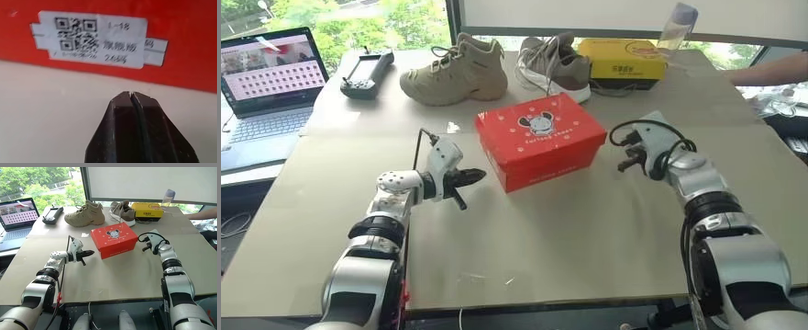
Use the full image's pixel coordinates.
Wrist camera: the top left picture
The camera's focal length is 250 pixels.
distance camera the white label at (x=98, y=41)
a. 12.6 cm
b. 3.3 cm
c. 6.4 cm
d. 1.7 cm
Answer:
a
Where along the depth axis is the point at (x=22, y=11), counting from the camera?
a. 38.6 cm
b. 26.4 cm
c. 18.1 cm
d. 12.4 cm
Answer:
d
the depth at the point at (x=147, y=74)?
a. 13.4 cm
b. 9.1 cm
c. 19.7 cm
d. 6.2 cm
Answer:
a
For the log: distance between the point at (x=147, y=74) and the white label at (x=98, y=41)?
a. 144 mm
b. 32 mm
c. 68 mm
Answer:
b
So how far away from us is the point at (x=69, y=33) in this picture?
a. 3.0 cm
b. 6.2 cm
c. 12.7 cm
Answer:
c
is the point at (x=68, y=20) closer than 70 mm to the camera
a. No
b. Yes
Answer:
a
